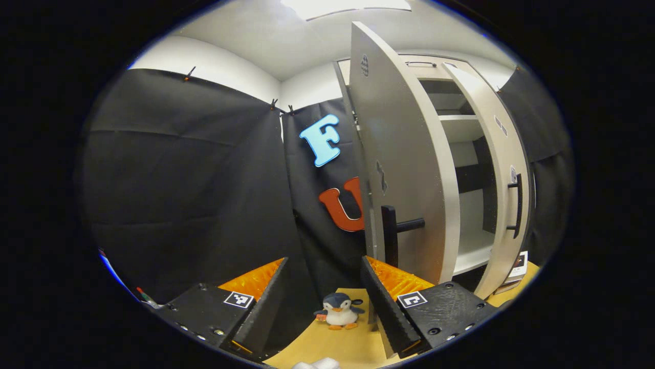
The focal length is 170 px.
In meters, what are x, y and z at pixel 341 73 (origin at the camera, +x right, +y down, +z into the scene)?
(0.031, -0.385, 0.378)

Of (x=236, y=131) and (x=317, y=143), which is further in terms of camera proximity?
(x=317, y=143)

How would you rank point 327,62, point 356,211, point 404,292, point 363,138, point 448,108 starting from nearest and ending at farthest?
point 404,292, point 363,138, point 448,108, point 356,211, point 327,62

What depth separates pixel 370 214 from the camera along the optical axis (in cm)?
36.1

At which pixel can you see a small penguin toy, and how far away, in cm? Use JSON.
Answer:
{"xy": [337, 311], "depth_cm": 47.3}

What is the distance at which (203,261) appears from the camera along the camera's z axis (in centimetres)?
47.9

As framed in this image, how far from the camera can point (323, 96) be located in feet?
4.431

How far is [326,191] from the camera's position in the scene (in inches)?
40.66

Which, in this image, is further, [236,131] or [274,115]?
[274,115]

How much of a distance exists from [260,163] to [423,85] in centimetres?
87.1

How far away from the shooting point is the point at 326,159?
1028mm

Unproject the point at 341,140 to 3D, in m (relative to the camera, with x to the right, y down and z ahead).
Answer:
(0.063, -0.336, 0.998)

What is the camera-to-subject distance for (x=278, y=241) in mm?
886

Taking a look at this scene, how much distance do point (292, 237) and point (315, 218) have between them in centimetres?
20.4

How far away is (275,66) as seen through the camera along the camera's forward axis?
1.259 m

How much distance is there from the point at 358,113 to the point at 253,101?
79.0 centimetres

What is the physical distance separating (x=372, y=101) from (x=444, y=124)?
0.237 m

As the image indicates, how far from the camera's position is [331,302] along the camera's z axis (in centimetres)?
48.6
